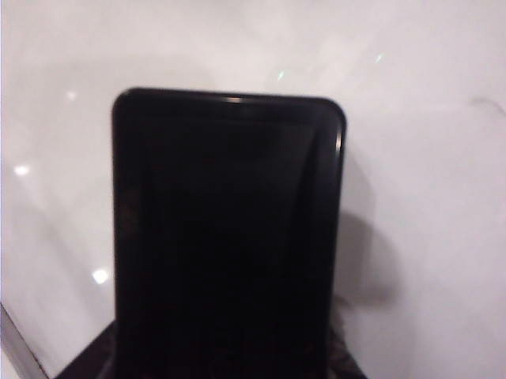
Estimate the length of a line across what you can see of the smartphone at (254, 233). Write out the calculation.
Real size ≈ 4.6 cm
Edge pixels: (115, 233), (335, 233)
Apparent size = 335 − 115 = 220 px
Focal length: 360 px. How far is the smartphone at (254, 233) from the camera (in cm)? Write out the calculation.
Depth = focal length × real size ÷ apparent size = 360 × 4.6 ÷ 220 = 7.5 cm
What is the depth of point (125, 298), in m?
0.078
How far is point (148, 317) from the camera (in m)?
0.079
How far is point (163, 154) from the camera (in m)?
0.074
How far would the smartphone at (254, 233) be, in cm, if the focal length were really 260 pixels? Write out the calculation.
Depth = focal length × real size ÷ apparent size = 260 × 4.6 ÷ 220 = 5.4 cm
